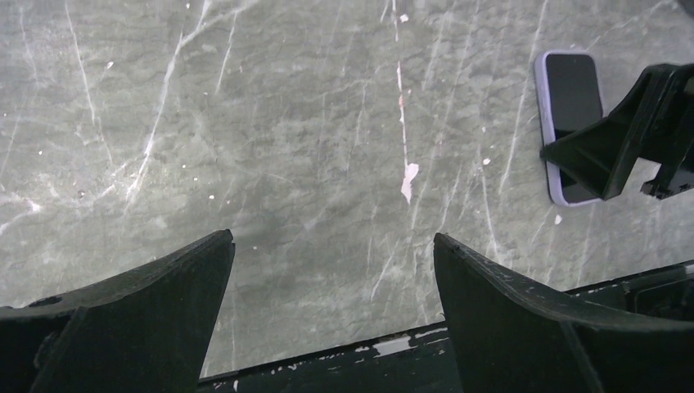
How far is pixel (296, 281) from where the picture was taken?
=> approx. 9.9 in
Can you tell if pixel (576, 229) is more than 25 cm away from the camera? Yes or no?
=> yes
